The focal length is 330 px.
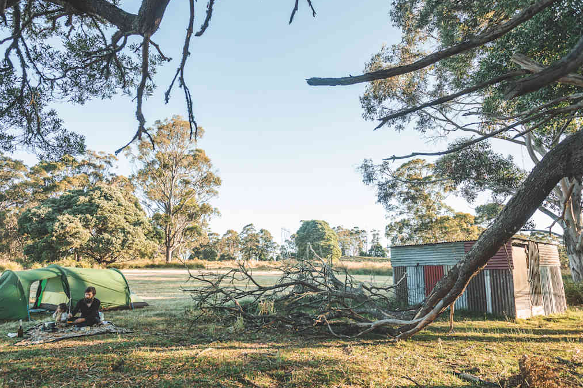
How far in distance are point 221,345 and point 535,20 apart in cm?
814

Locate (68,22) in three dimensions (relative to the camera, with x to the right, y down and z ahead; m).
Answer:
(-3.55, -2.72, 5.02)

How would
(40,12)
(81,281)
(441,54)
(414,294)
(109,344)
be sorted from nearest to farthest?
(441,54)
(40,12)
(109,344)
(81,281)
(414,294)

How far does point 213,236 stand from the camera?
49571mm

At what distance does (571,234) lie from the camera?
15.4m

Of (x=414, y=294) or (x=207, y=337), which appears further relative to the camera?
(x=414, y=294)

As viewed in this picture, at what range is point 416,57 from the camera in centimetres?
1308

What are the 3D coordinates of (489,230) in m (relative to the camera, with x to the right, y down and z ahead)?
(2.47, 0.48, 4.36)

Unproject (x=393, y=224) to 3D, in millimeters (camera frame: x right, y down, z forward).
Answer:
(9877, 3164, 33200)

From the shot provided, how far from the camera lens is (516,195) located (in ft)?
14.1

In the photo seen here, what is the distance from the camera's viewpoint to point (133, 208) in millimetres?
28574

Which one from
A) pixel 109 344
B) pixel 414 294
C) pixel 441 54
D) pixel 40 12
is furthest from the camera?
pixel 414 294

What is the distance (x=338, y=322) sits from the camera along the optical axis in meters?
6.91

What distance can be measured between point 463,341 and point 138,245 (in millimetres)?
26167

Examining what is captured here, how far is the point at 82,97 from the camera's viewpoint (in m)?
5.74

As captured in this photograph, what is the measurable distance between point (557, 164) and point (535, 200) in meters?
0.45

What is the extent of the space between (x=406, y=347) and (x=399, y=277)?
7.14 meters

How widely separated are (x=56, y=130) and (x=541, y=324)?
1235cm

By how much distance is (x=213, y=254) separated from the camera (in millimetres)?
48811

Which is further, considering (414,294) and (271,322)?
(414,294)

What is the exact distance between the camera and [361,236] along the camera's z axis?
72816 millimetres

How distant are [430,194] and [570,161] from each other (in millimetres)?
27785
